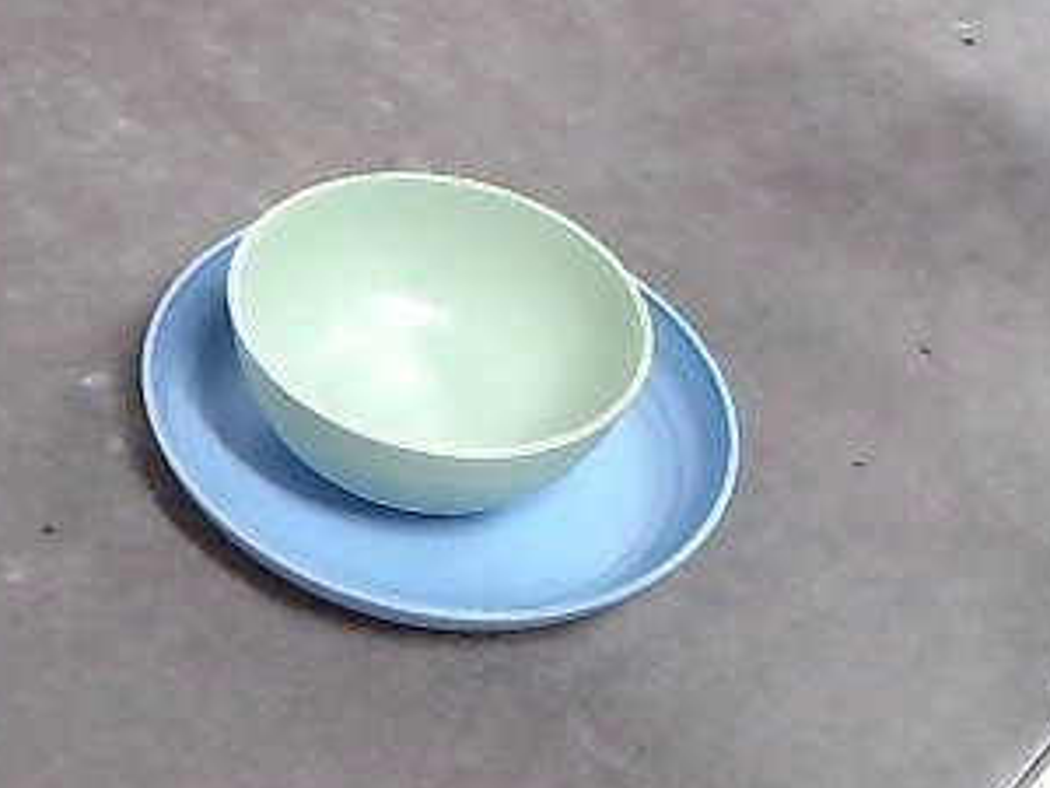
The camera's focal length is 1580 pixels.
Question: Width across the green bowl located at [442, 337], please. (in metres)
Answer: 0.130

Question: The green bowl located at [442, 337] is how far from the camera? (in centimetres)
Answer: 56.3

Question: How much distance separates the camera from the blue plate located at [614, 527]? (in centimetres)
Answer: 51.6

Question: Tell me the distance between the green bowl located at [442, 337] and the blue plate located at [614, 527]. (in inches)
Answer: 3.9

